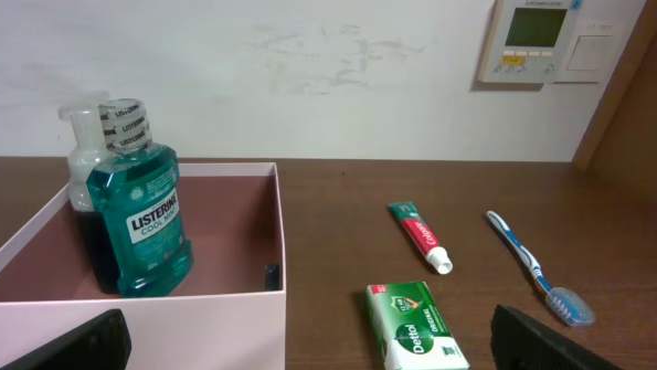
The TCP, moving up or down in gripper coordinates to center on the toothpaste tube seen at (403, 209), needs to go 13.5 centimeters down.
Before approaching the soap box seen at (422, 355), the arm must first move 8.7 centimeters to the right and 13.7 centimeters down.
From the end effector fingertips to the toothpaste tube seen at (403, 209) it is 39.3 centimeters.
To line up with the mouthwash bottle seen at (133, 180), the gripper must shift left.
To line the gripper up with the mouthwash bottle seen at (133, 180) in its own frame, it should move 12.4 centimeters to the left and 2.6 centimeters down.
